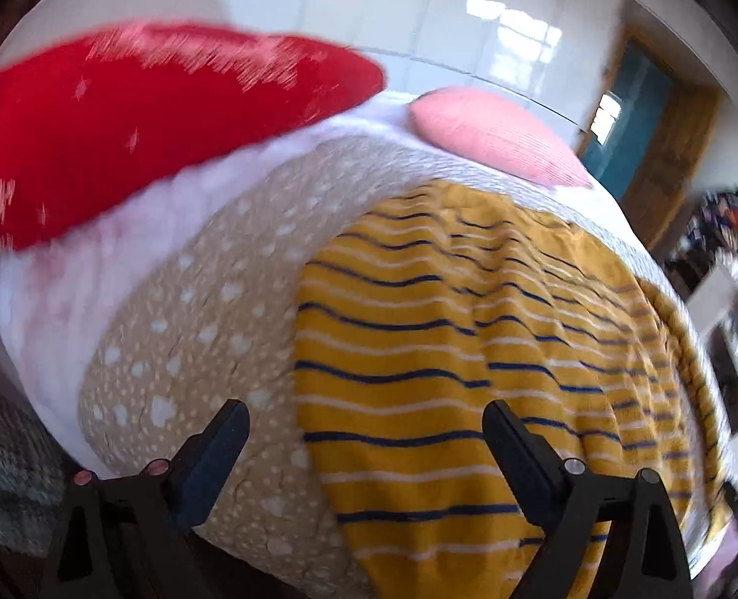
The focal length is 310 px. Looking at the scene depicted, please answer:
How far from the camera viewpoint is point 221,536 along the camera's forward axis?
107 mm

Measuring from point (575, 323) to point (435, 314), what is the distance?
16.2cm

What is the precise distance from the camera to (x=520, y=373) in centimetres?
18.0

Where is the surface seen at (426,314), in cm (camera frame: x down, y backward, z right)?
(1.0, -19.6, 3.7)

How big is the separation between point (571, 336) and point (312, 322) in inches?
8.86

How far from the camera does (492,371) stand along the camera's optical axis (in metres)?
0.182

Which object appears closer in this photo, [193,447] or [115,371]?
[193,447]

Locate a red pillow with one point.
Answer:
[136,113]

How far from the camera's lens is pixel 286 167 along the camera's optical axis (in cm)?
35.4

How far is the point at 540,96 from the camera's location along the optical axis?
4.789 feet

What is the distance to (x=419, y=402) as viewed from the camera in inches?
5.88

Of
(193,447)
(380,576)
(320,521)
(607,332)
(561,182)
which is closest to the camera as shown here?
(193,447)

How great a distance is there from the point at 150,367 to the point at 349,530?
0.453ft

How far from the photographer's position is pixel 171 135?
10.08 inches

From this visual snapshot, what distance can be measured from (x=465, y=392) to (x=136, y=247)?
0.281m

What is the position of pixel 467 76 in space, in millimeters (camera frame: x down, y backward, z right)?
(-1448, -1514, 631)

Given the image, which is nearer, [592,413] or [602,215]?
[592,413]

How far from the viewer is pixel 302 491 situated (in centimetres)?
12.1

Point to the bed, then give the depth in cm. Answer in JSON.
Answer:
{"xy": [180, 359], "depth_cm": 14.9}

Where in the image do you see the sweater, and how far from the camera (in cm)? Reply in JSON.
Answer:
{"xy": [443, 359], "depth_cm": 17.2}
